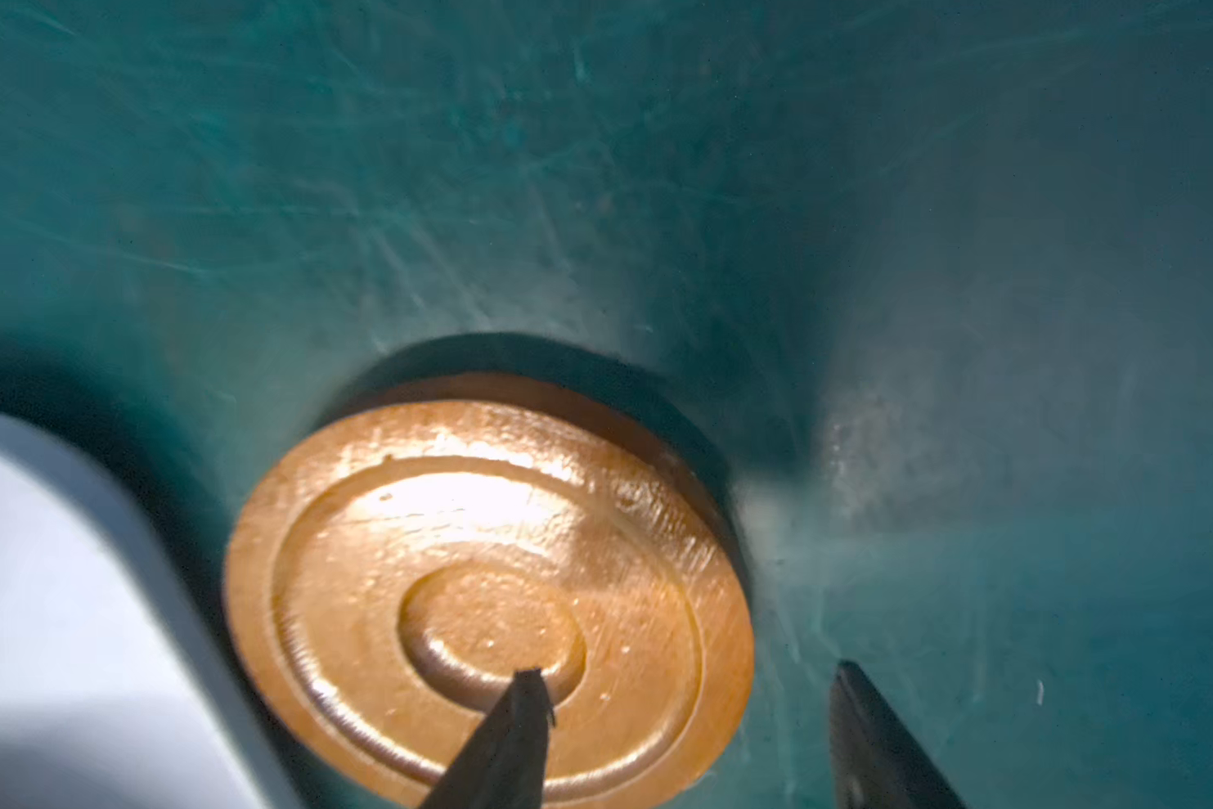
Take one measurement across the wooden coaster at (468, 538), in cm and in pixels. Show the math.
Real span ≈ 10.7 cm
Opposite edges: (230, 548), (752, 644)
Apparent span = √((752 − 230)² + (644 − 548)²) = 531 px
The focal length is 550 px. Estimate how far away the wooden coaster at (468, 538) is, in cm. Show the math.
Distance from the camera = focal length × real span / apparent span = 550 × 10.7 / 531 = 11.1 cm
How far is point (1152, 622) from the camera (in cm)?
11.9
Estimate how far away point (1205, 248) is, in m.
0.09
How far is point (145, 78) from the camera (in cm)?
8.8
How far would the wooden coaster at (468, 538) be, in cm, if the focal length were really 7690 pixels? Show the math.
Distance from the camera = focal length × real span / apparent span = 7690 × 10.7 / 531 = 155.0 cm
